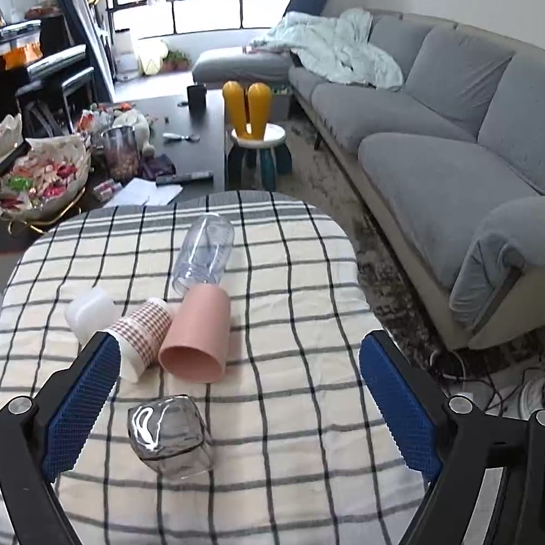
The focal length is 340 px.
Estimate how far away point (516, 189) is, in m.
0.810
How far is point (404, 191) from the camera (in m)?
0.866
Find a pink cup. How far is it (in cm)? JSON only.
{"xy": [196, 335], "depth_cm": 34.0}
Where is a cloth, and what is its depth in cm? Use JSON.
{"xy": [309, 489], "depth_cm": 26.4}
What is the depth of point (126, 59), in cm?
399.8
